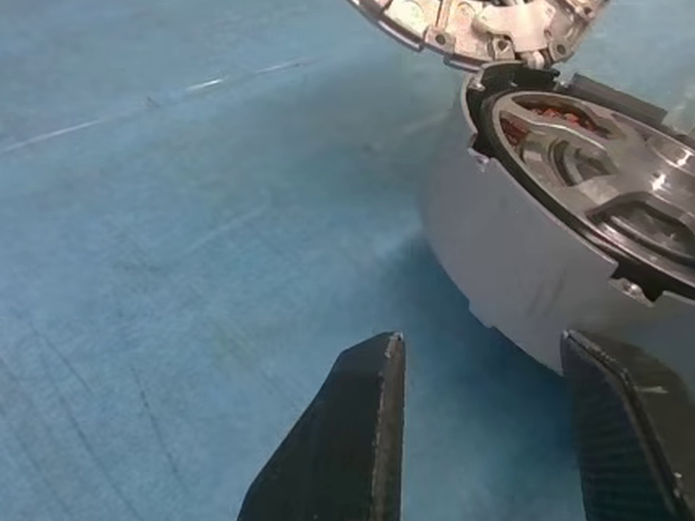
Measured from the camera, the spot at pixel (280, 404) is 0.13m away.
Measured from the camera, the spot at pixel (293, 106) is 0.22m away.
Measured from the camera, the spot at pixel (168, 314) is 0.15m away.
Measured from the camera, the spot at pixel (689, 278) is 0.10m away.
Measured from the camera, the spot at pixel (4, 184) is 0.19m away.
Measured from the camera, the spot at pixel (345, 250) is 0.16m away.
